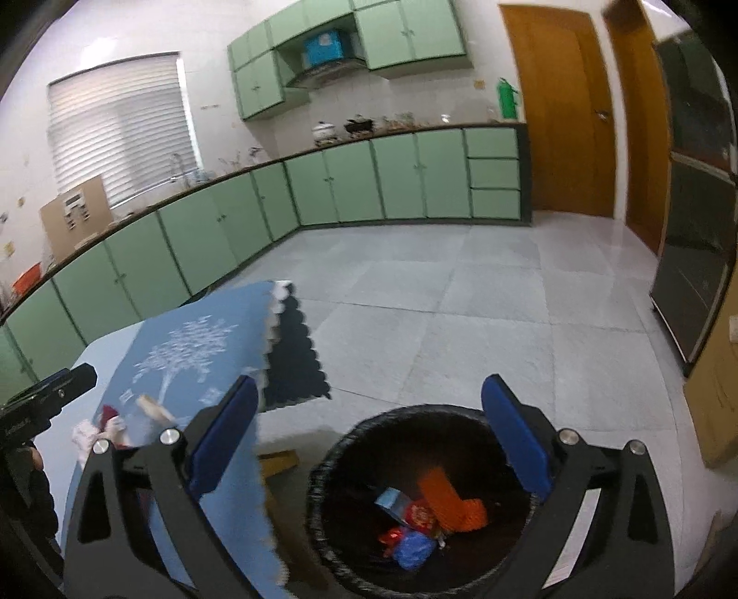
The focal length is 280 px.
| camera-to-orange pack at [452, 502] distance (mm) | 411 |
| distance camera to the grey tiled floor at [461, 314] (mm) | 1129 |
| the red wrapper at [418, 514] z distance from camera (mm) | 442 |
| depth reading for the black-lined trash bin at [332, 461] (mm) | 390 |
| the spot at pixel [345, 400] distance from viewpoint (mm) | 868 |
